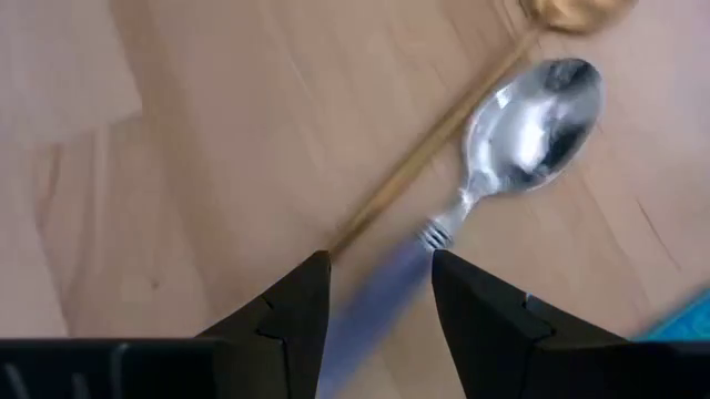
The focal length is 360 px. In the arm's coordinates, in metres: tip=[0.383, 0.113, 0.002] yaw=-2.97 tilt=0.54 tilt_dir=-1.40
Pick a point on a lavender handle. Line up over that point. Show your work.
Lavender handle: at (361, 325)
Spot straight below the gripper: (384, 263)
Gap right in the picture ≈ -0.008 m
Gap up in the picture ≈ -0.020 m
Picture right, in the arm's axes = (cos(yaw), sin(yaw)) = (cos(-2.97), sin(-2.97)) = (-0.985, -0.171)
Picture up, in the arm's axes = (-sin(yaw), cos(yaw)) = (0.171, -0.985)
Move = gap right × picture right + gap up × picture up = -0.008 × (-0.985, -0.171) + (-0.020) × (0.171, -0.985) = (0.004, 0.021) m
New position = tip + move = (0.383, 0.113) + (0.004, 0.021) = (0.387, 0.134) m
Length of the move = √(0.004² + 0.021²) = 0.021 m
Lined up to begin with (within 0.02 m)? 0.021 ≥ 0.02, so no
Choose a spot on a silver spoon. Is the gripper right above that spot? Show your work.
Silver spoon: at (528, 129)
Spot straight below the gripper: (384, 263)
Gap right in the picture ≈ 0.049 m
Gap up in the picture ≈ 0.045 m
Picture right, in the arm's axes = (cos(yaw), sin(yaw)) = (cos(-2.97), sin(-2.97)) = (-0.985, -0.171)
Picture up, in the arm's axes = (-sin(yaw), cos(yaw)) = (0.171, -0.985)
Move = gap right × picture right + gap up × picture up = 0.049 × (-0.985, -0.171) + 0.045 × (0.171, -0.985) = (-0.041, -0.053) m
New position = tip + move = (0.383, 0.113) + (-0.041, -0.053) = (0.342, 0.060) m
Length of the move = √((-0.041)² + (-0.053)²) = 0.067 m
Lined up (within 0.02 m)? 0.067 ≥ 0.02, so no
